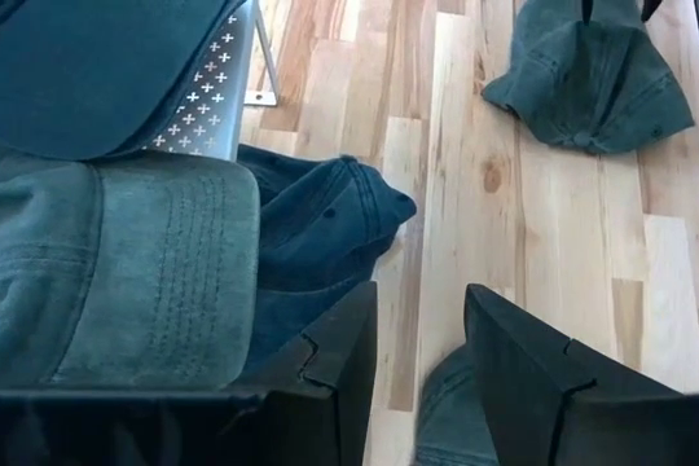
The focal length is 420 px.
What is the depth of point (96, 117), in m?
0.21
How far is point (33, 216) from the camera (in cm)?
18.1
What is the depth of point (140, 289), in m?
0.19
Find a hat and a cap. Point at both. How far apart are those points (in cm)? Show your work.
Hat: at (590, 88), depth: about 42.4 cm
Cap: at (80, 65), depth: about 20.1 cm
Offset across the image: about 36.4 cm
Depth offset = 42.4 - 20.1 = 22.3 cm
Straight-line distance = sqrt(offset across the image^2 + depth offset^2) = sqrt(36.4^2 + 22.3^2) = 42.7 cm
